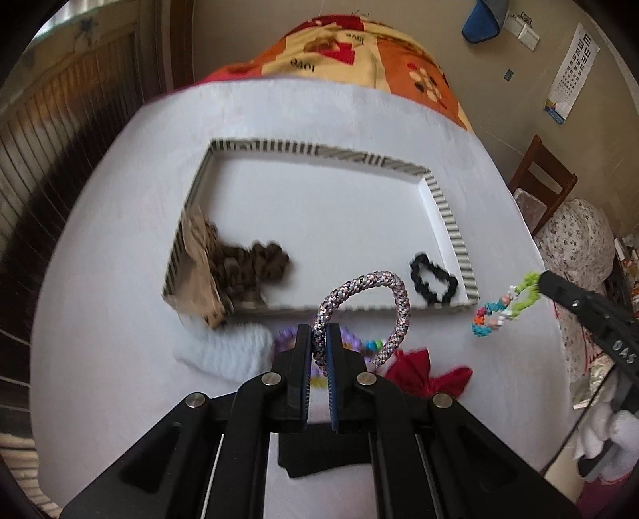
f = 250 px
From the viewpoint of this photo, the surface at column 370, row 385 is 3.0 inches away.
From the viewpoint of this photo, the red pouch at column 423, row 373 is 7.7 inches away.
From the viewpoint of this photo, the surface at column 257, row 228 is 10.5 inches away.
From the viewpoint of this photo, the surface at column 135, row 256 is 8.7 inches away.
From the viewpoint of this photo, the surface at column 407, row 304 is 4.9 inches away.
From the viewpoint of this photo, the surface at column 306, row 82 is 14.2 inches away.
